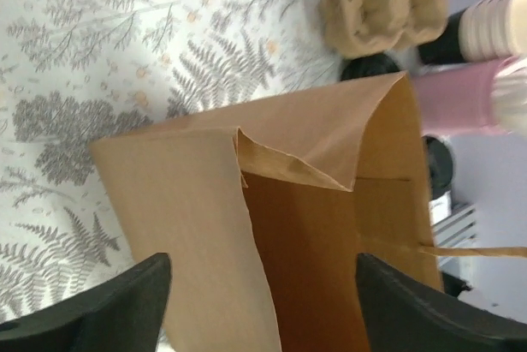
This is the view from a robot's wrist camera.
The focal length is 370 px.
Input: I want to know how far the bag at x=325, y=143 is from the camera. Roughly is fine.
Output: Close to 15 cm.
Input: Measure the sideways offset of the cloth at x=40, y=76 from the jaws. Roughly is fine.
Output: 21 cm to the left.
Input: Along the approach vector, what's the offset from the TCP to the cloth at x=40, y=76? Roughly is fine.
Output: I'd say 23 cm.
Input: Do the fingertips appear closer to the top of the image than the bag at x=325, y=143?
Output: No.
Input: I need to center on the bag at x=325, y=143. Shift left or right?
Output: It's right for the bag at x=325, y=143.
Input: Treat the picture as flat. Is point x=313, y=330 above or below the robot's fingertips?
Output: In the picture, point x=313, y=330 is below the robot's fingertips.
